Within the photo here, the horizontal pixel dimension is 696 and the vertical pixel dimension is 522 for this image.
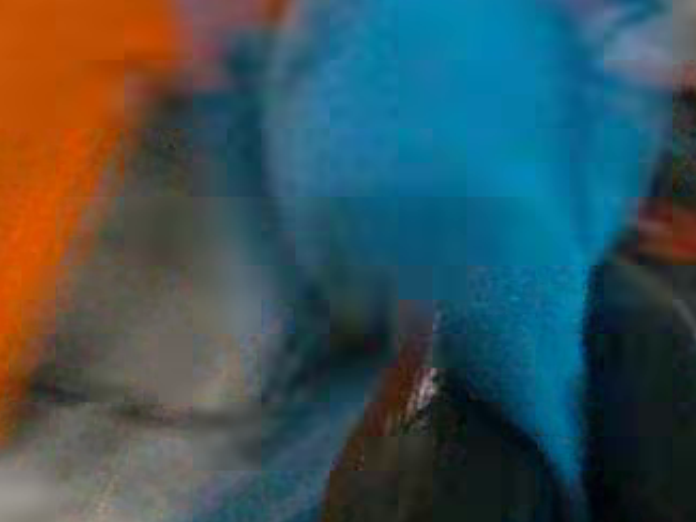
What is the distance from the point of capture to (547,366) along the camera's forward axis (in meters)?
0.066

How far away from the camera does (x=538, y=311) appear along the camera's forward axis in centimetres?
6.8

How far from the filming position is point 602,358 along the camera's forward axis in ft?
0.225

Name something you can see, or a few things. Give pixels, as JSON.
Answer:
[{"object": "blue garment", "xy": [470, 144]}]

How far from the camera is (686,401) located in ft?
0.207

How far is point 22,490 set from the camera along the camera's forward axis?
101.8 cm

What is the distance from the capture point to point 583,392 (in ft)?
0.221

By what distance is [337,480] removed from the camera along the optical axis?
6.7cm

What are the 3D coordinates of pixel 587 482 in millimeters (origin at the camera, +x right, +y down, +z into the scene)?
(18, 17, 64)

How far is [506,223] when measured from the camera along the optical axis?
7.1cm

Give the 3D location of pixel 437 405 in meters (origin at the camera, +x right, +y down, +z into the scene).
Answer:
(0.007, 0.011, 0.064)
